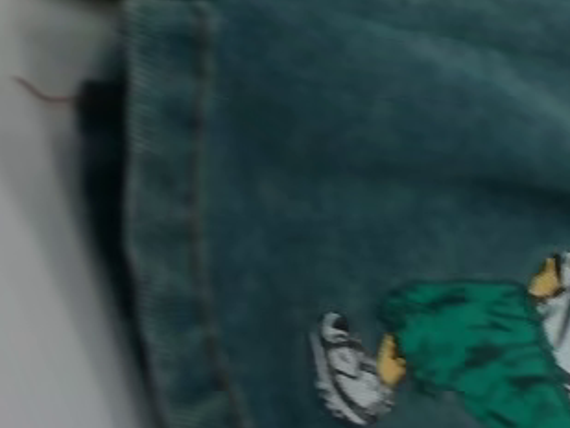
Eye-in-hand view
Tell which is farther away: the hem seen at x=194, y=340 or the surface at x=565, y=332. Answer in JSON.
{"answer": "surface at x=565, y=332"}
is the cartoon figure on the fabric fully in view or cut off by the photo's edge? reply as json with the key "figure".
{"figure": "cut off"}
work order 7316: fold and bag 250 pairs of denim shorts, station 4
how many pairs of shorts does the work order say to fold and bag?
it says to fold and bag 250 pairs.
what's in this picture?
a blurry close-up of a dark blue-green denim-like garment with a stitched edge and part of a cartoon figure in green clothing and a grey-white shoe, lying on a pale surface.
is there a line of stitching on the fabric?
yes, a line of stitching runs along the fabric's edge.
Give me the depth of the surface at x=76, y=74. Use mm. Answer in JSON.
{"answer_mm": 221}
